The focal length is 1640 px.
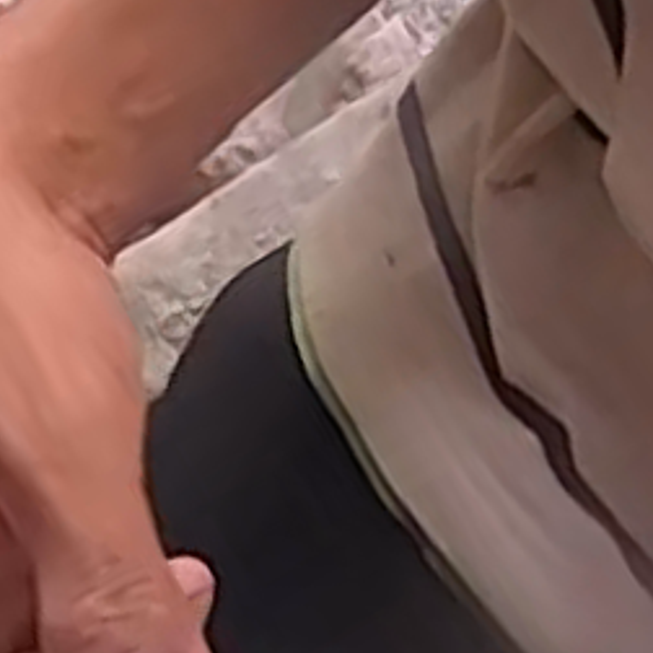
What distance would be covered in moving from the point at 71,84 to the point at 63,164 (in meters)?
0.019

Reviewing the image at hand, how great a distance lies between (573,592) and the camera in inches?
16.42

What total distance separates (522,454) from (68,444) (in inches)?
6.67

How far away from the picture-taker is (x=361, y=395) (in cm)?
44.6

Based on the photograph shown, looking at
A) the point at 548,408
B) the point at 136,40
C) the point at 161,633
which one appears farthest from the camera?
the point at 548,408

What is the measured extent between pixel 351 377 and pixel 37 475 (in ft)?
0.601

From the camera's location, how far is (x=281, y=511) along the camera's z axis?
0.520 m

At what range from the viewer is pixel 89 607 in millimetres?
270

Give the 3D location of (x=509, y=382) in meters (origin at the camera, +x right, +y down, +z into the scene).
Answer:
(0.048, 0.015, 0.438)

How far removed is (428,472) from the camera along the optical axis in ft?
1.392

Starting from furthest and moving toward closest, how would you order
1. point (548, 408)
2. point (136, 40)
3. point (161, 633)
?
point (548, 408)
point (136, 40)
point (161, 633)

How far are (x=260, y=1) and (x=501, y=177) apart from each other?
0.095 metres

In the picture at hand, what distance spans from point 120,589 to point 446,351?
0.614ft

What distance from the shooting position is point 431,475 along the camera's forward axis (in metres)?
0.424

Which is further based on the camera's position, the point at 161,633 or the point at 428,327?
the point at 428,327

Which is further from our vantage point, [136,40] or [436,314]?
[436,314]

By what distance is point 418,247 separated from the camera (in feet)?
1.537

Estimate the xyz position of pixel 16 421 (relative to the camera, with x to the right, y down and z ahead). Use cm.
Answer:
(-5.3, 1.6, 28.0)

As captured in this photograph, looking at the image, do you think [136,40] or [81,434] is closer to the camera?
[81,434]

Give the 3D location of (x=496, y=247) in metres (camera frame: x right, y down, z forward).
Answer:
(0.046, -0.021, 0.444)

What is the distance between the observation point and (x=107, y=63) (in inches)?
13.84

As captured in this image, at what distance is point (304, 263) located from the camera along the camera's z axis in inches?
19.44

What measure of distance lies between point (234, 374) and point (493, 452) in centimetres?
12.1
